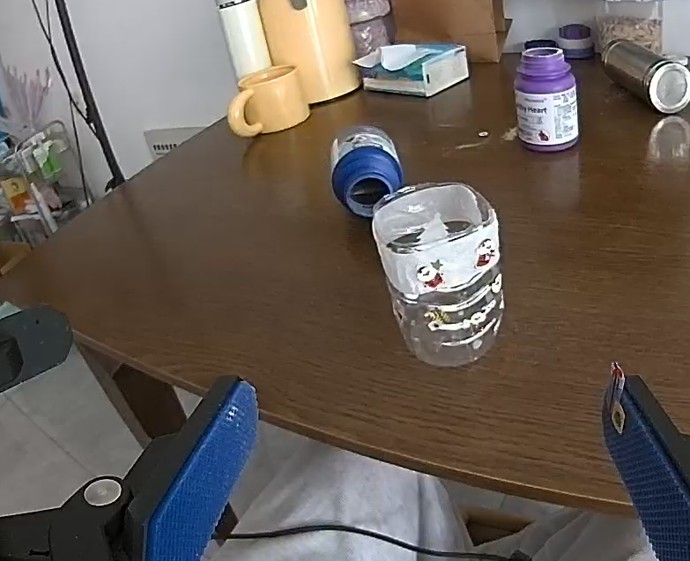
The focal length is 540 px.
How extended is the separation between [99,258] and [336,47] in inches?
18.86

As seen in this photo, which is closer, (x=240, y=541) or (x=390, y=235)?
(x=390, y=235)

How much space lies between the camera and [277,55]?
79.0 cm

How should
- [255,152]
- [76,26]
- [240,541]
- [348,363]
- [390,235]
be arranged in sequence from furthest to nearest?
1. [76,26]
2. [255,152]
3. [240,541]
4. [348,363]
5. [390,235]

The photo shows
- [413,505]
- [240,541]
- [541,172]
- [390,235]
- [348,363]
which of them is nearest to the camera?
[390,235]

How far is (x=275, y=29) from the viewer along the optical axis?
30.01 inches

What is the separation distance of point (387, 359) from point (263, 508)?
18.8 centimetres

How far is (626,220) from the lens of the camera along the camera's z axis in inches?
15.26

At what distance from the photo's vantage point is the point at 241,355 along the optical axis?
378 mm

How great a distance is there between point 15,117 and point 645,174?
247.9 centimetres

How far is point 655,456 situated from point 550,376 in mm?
221

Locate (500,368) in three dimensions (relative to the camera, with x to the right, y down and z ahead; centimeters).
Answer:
(9.0, 5.3, 30.8)

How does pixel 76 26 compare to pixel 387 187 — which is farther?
pixel 76 26

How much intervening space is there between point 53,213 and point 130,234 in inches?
64.26

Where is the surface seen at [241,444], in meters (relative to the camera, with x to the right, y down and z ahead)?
(-0.023, 0.035, 0.112)

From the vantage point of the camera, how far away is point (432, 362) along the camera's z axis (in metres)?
0.321

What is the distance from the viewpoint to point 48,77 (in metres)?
1.728

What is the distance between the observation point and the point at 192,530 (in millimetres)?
86

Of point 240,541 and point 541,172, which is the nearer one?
point 240,541

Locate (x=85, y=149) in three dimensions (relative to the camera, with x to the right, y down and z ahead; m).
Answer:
(-1.004, -0.465, 1.852)

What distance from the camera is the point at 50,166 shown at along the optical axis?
71.40 inches

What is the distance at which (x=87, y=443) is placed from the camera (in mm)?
1437

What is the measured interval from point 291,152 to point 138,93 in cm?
106.2
